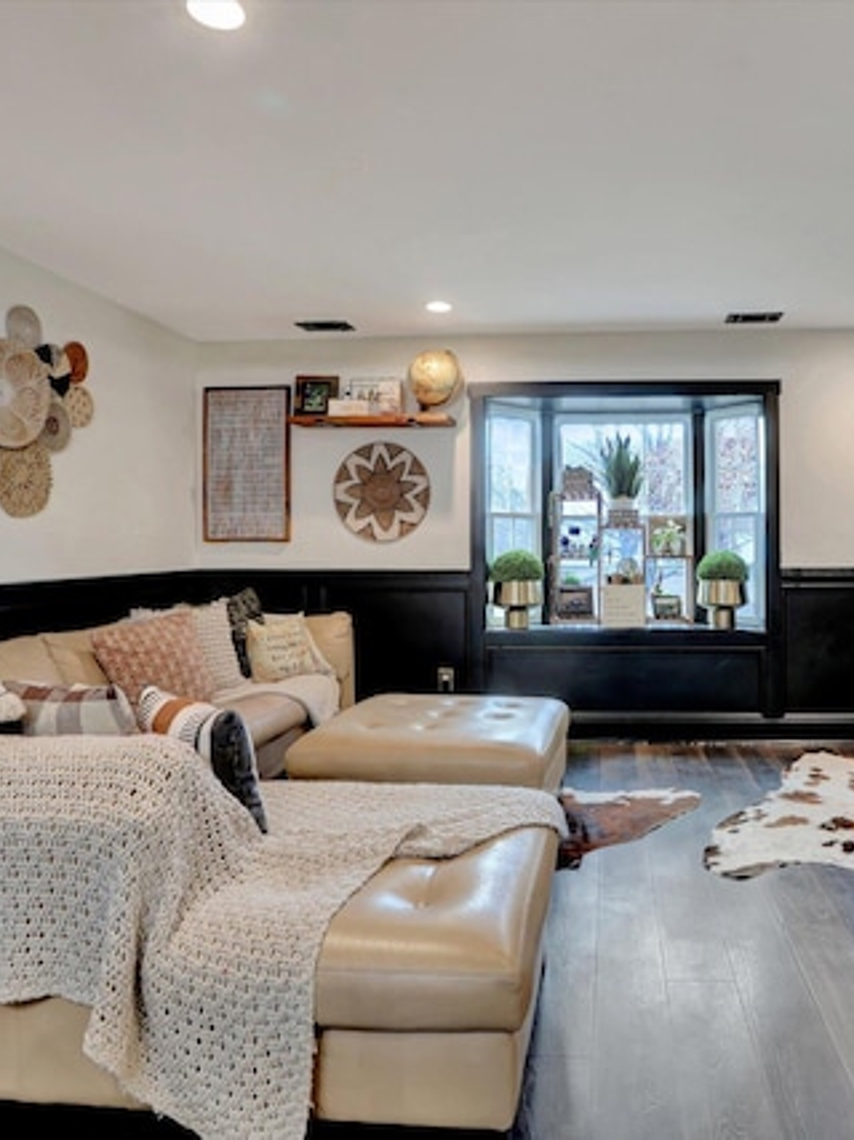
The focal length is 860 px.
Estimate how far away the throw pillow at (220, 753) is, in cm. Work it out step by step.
Edge pixels: (134, 705), (267, 818)
Real size ~ 37.3 cm
Apparent size = sqrt((267 - 134)**2 + (818 - 705)**2) = 175 px
Depth = focal length * real size / apparent size = 860 * 37.3 / 175 = 183.3 cm
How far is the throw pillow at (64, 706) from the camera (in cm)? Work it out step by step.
Edge pixels: (4, 683), (139, 732)
Real size ~ 30.5 cm
Apparent size = sqrt((139 - 4)**2 + (732 - 683)**2) = 144 px
Depth = focal length * real size / apparent size = 860 * 30.5 / 144 = 182.2 cm
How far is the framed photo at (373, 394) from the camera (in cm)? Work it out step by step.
Edge pixels: (338, 398), (403, 396)
Real size ~ 37.7 cm
Apparent size = sqrt((403 - 338)**2 + (398 - 396)**2) = 65 px
Depth = focal length * real size / apparent size = 860 * 37.7 / 65 = 498.8 cm
